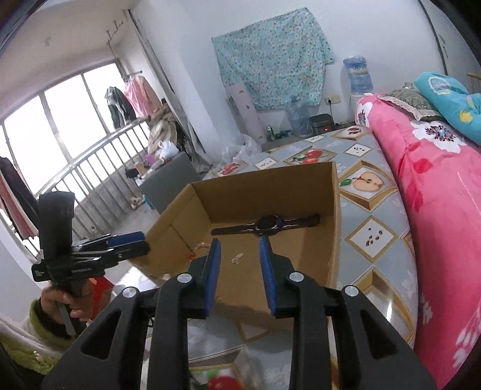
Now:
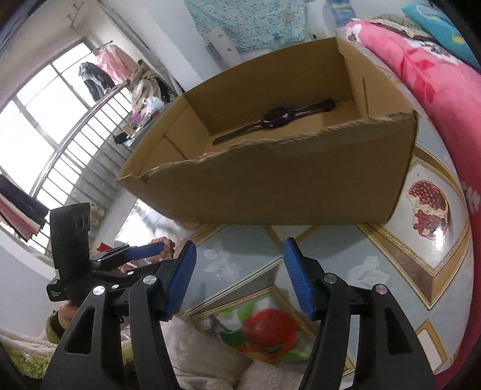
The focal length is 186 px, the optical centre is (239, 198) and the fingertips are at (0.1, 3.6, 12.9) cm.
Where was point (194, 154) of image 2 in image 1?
[194, 240]
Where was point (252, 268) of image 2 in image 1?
[222, 348]
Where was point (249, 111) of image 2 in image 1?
[246, 210]
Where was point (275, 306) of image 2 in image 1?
[231, 375]
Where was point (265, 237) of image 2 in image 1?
[235, 330]
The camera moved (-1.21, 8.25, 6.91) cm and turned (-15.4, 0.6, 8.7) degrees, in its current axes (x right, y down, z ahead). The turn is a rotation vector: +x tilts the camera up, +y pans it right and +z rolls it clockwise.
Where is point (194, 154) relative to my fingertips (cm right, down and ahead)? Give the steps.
Same point in image 1: (194, 240)
Lens distortion: too large to triangulate
Estimated depth ~ 33.5 cm
Right of the camera ~ -8.5 cm
Down from the camera ~ -8.4 cm
Offset = (right, down, depth) - fingertips = (-8.5, -8.4, 33.5) - (0.1, 3.6, 12.9) = (-8.6, -12.0, 20.6) cm
Would the fingertips close on that exact spot? no
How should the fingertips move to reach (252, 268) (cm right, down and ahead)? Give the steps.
Same point in image 1: (222, 348)
Lens distortion: noticeable, but triangulation still works here
With the camera's turn undone = (222, 348) rotated by (15.4, -0.6, -8.7) degrees = (239, 280)
Disparity in x = 239 - 252 = -13 px
Pixels from centre = 239 - 239 = 0 px
Depth = (focal length * move right - pixels from centre * move ahead) / disparity = (186 * (-1.21) - 0 * 6.91) / (-13) = (-225.06 - 0) / (-13) = -225.06 / (-13) = 17.3 cm
Right of the camera ~ 1.3 cm
Down from the camera ~ 6.9 cm
Offset = (right, down, depth) - fingertips = (1.3, 6.9, 17.3) - (0.1, 3.6, 12.9) = (1.2, 3.3, 4.4) cm
Would the fingertips close on that exact spot? no
